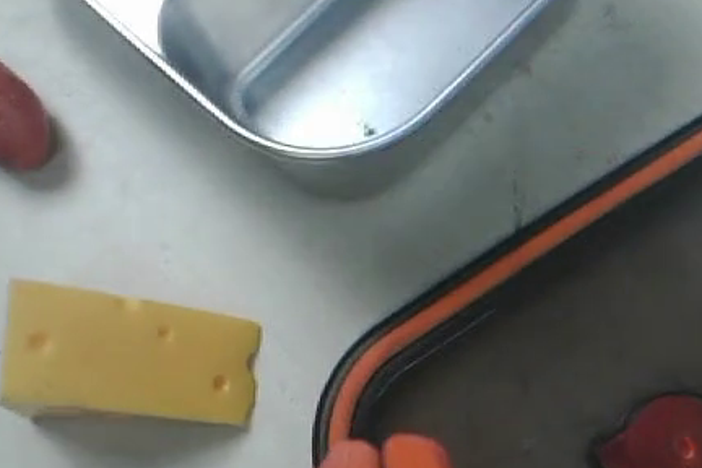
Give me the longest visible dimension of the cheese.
7.1 centimetres
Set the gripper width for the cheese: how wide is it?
3.3 centimetres
